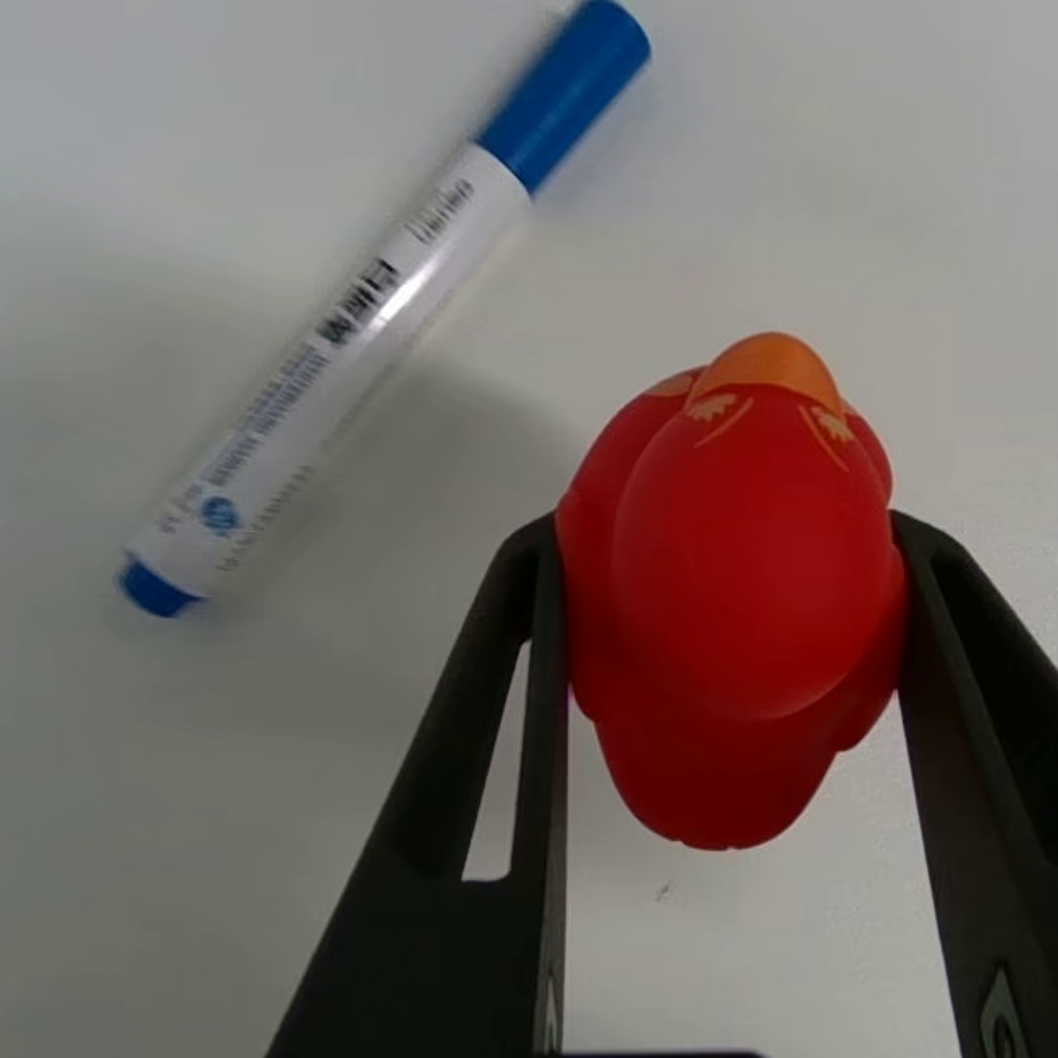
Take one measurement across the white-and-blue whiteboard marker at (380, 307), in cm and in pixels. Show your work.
Actual size ~ 1.5 cm
Edges: (349, 281), (414, 335)
Apparent size = sqrt((414 - 349)**2 + (335 - 281)**2) = 85 px
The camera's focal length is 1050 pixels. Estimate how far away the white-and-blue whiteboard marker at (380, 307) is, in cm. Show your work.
Depth = focal length * actual size / apparent size = 1050 * 1.5 / 85 = 18.5 cm
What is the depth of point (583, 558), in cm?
10.7
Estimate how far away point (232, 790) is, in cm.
20.2
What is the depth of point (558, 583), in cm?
10.8
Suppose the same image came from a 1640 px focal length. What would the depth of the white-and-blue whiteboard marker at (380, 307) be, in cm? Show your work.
Depth = focal length * actual size / apparent size = 1640 * 1.5 / 85 = 28.9 cm
